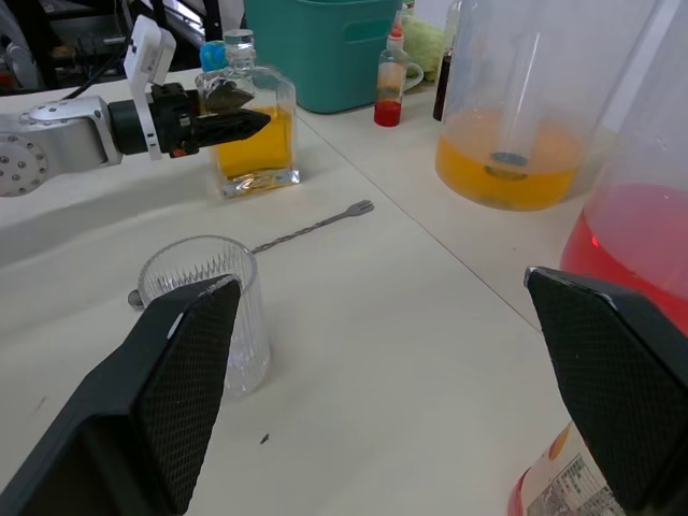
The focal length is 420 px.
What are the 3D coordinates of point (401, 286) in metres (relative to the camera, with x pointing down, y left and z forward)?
(0.028, -0.052, 0.375)

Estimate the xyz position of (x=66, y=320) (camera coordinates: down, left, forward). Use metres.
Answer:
(0.051, 0.216, 0.328)

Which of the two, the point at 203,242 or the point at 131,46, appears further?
the point at 131,46

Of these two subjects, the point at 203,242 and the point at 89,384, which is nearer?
the point at 89,384

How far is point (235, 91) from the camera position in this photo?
15.66 inches

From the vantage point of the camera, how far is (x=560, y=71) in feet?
1.235

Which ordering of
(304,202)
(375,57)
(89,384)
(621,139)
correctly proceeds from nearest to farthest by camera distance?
(89,384)
(621,139)
(304,202)
(375,57)

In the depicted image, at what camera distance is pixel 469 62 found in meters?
0.431

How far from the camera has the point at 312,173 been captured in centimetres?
50.9

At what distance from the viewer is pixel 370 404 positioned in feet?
0.948

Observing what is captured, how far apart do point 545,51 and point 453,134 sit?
12.9 cm

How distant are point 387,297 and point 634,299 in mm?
293

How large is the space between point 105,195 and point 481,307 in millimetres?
400

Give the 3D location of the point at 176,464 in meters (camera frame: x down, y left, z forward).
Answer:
(0.034, 0.026, 0.067)

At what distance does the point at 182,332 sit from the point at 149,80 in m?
0.355

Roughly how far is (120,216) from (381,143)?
13.08 inches

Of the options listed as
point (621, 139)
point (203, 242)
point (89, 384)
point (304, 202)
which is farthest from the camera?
point (304, 202)

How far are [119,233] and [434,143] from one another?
1.336ft

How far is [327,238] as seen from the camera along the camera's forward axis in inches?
16.53

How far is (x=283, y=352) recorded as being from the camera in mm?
317

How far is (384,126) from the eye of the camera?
1.994 ft

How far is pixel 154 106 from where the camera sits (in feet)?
1.190

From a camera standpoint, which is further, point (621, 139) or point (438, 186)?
point (438, 186)
